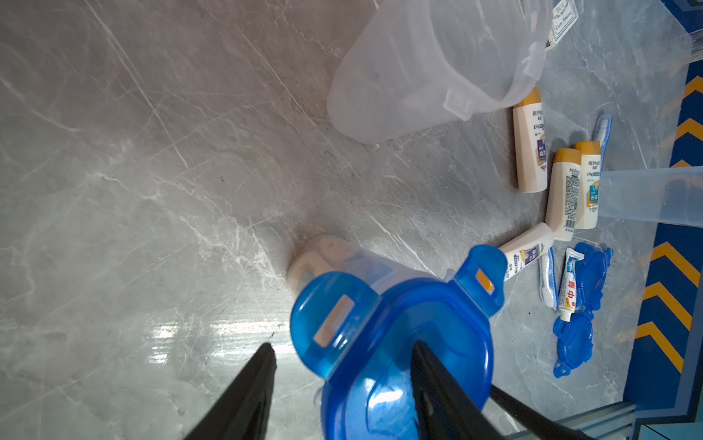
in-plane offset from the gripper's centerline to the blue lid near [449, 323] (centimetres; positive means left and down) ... [-4.4, -0.3]
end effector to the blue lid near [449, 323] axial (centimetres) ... 1.1
